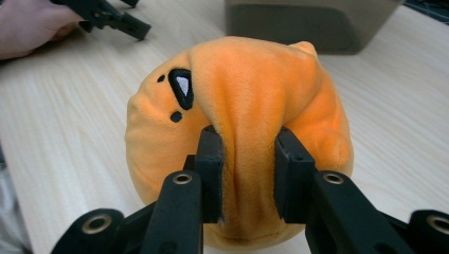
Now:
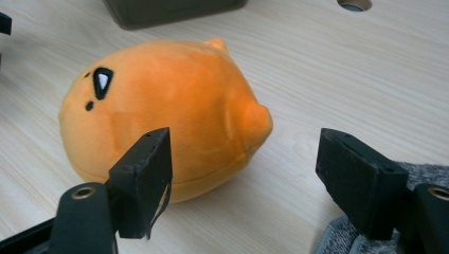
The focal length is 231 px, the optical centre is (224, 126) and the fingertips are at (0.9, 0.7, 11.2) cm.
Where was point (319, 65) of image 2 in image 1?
[441, 144]
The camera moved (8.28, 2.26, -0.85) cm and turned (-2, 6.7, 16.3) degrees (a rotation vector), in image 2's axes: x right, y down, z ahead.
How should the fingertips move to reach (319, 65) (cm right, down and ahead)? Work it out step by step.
Match in image 1: (441, 144)
Lens distortion: small
With the camera's turn undone = (441, 144) rotated by (2, -6.7, -16.3) degrees = (391, 82)
Disparity in x = 391 − 319 = 72 px
Pixels from centre = 391 − 224 = 167 px
Depth = (focal length × move right − pixels from centre × move ahead) ÷ disparity = (231 × 8.28 − 167 × (-0.85)) ÷ 72 = (1912.68 − (-141.95)) ÷ 72 = 2054.63 ÷ 72 = 28.5 cm
Right of the camera ≈ 11.8 cm
Down from the camera ≈ -7.7 cm
From the fingertips = (right, down, depth) − fingertips = (11.8, -7.7, 28.5) − (0.9, 0.7, 11.2) = (10.9, -8.4, 17.3) cm
Between the fingers? no
